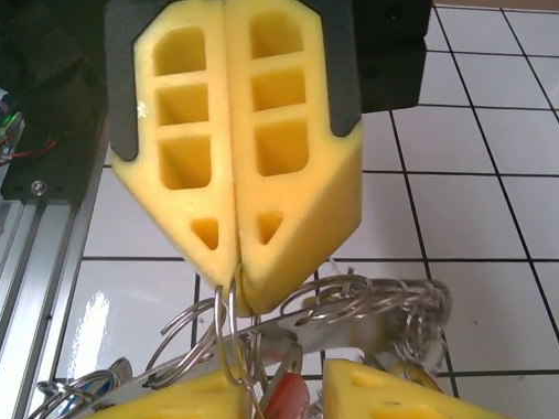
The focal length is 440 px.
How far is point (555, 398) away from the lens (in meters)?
0.329

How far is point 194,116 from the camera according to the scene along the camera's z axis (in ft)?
0.310

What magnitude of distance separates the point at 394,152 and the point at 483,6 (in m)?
0.352

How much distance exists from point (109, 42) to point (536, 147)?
0.503 metres

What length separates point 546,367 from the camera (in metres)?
0.342

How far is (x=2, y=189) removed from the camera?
386 millimetres

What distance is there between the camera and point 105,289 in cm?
35.1

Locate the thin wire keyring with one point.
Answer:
(221, 324)

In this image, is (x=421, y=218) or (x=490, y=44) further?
(x=490, y=44)

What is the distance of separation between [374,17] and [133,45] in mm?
68

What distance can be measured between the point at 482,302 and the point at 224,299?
1.140ft

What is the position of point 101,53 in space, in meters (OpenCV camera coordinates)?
(-0.050, -0.044, 0.124)

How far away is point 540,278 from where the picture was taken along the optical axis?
387 millimetres

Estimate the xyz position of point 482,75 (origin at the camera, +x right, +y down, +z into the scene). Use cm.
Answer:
(25.2, -16.6, 54.3)

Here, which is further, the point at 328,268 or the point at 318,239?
the point at 328,268

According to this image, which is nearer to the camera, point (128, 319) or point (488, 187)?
point (128, 319)

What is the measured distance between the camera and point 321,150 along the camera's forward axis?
8.2 centimetres

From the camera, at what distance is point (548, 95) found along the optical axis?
0.532 m
